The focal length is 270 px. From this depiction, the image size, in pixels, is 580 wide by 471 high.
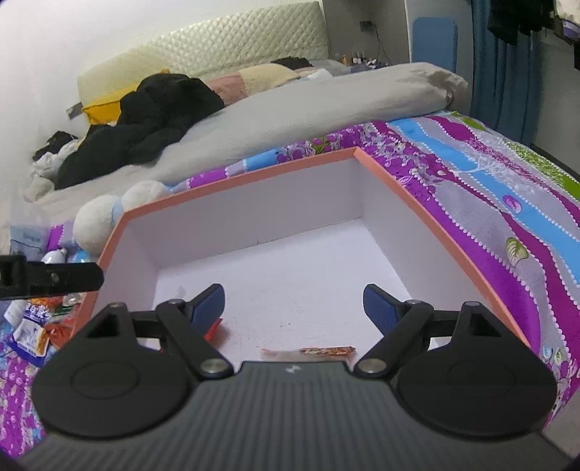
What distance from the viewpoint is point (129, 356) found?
0.05 meters

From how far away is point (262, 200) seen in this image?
0.35 meters

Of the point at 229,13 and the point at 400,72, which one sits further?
the point at 229,13

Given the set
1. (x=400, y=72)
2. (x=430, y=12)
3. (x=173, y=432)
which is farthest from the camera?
(x=430, y=12)

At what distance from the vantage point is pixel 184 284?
35.1 cm

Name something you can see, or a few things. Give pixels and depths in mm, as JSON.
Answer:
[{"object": "thin orange snack stick", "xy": [308, 351], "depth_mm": 239}]

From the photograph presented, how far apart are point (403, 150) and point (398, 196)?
31.5 centimetres

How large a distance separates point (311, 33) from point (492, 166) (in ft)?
5.40

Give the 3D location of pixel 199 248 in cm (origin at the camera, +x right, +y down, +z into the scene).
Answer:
(-13.9, 3.6, 37.5)

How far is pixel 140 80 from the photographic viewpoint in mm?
1377

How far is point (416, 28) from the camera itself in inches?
48.01

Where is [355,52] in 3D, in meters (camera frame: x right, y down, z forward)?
(0.456, -1.288, 1.685)

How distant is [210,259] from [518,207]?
51.1cm

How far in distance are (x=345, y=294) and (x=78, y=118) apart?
86.63 inches

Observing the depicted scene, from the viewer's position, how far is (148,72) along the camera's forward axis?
1371mm

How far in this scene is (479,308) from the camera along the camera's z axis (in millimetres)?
76

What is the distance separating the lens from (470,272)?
0.518ft

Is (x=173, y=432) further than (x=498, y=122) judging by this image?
No
